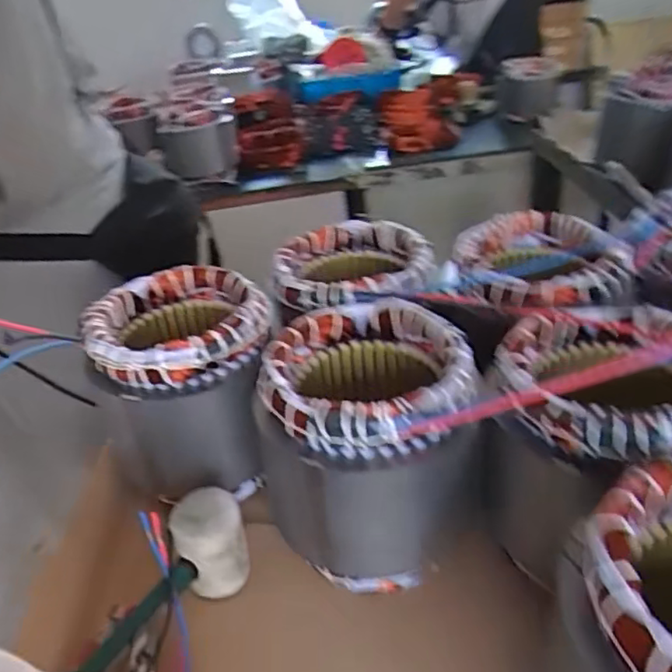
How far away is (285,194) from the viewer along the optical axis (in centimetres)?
131.8

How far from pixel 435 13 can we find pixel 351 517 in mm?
2074

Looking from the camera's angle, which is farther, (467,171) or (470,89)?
(470,89)

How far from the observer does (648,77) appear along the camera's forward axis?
2.951 ft

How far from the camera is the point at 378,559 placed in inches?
17.00

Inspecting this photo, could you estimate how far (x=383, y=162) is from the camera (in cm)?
141.7

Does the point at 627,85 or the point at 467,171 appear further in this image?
the point at 467,171

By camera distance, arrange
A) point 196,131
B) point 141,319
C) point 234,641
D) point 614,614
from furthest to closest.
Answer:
point 196,131
point 141,319
point 234,641
point 614,614

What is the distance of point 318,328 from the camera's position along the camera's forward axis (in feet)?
1.493

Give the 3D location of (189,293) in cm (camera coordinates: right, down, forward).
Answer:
(-12.8, -3.7, 54.2)

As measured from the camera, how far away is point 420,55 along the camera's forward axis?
87.75 inches

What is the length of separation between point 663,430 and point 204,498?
0.949 feet

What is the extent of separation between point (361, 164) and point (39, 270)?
0.919 m

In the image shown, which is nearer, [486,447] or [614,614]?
[614,614]

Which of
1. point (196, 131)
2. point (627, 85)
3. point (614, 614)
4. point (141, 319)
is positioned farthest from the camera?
point (196, 131)

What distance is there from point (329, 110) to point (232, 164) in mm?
356

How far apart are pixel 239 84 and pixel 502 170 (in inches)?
31.24

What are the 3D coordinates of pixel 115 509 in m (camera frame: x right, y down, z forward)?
(-0.185, 0.145, 0.520)

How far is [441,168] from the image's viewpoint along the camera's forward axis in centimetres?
133.2

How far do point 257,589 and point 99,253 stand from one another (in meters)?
0.411

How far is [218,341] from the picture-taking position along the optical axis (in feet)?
1.459

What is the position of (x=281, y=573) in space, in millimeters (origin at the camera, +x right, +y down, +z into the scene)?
(-40, 174, 456)

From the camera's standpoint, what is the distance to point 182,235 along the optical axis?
0.724 m
